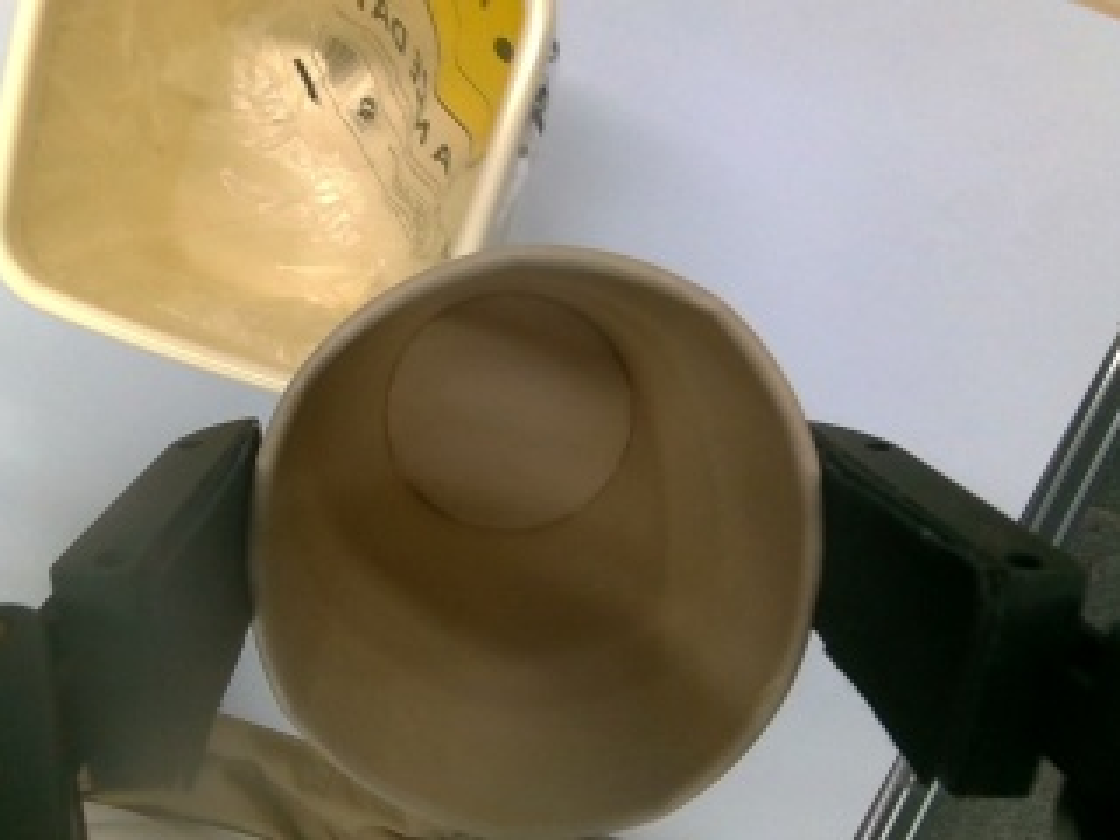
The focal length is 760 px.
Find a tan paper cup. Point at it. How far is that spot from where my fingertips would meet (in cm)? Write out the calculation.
Where the fingertips would meet: at (513, 478), depth ~ 11.2 cm
Tan paper cup: at (540, 502), depth ~ 16.3 cm
Ahead = object depth - fingertip depth = 16.3 - 11.2 = 5.1 cm
Right of the fingertips ~ 1.0 cm
Down from the fingertips ~ 0.9 cm
Total distance = sqrt(ahead**2 + right**2 + down**2) = sqrt(5.1**2 + 1.0**2 + 0.9**2) = 5.3 cm
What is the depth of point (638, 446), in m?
0.15
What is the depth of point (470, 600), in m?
0.12
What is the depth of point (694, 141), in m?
0.37
